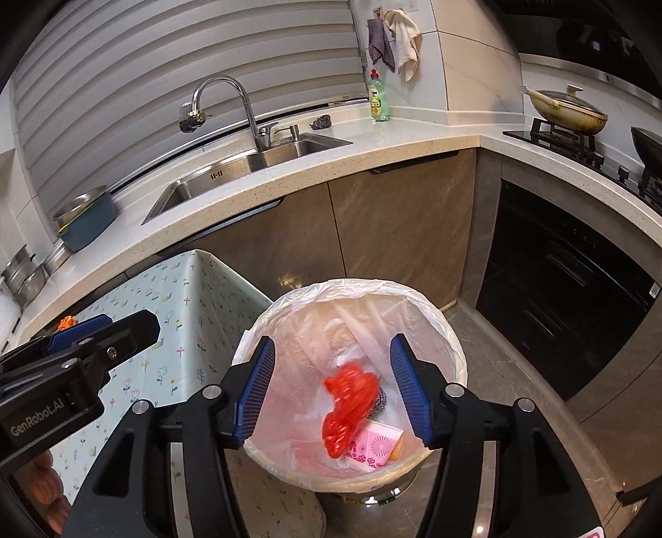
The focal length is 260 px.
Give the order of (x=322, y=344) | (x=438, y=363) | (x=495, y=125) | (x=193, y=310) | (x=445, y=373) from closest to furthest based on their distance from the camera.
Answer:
(x=445, y=373) → (x=438, y=363) → (x=193, y=310) → (x=322, y=344) → (x=495, y=125)

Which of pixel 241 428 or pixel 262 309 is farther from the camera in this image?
pixel 262 309

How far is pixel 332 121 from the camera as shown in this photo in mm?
947

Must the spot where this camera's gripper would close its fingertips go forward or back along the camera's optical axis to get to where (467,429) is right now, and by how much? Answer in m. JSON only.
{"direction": "back", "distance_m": 0.073}

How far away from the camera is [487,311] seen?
92.1 centimetres

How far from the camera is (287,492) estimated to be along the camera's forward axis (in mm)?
251

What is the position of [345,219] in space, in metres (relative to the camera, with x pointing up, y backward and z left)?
(0.141, -0.603, -0.031)

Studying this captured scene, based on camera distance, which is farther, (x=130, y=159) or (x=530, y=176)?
(x=130, y=159)

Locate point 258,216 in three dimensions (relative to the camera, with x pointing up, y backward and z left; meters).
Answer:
(0.128, -0.512, 0.154)

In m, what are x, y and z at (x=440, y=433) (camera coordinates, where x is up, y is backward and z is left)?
(-0.046, -0.061, -0.032)

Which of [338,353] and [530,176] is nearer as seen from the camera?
[338,353]

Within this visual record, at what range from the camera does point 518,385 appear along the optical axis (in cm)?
74.4

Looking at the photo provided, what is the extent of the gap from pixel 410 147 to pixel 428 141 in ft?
0.200

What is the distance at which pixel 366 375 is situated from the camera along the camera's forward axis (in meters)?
0.331

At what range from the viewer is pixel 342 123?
0.924 m

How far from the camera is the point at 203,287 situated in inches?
15.56

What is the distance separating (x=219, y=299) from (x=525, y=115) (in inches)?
55.77

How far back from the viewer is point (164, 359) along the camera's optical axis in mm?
255

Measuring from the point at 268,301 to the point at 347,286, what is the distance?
0.314 m

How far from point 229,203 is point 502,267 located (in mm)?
856

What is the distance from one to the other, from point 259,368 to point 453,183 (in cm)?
76.5

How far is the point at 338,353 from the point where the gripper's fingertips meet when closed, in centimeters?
27.9

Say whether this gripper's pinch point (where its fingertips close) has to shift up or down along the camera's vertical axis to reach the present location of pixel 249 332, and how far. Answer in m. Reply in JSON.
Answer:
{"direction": "down", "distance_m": 0.029}

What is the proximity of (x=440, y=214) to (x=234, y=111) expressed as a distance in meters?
0.875

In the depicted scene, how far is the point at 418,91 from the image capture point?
2.336 ft

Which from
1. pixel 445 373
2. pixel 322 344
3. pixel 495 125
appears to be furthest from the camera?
pixel 495 125

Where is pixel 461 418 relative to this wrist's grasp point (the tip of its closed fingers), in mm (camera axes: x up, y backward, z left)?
(-5, 68, -37)
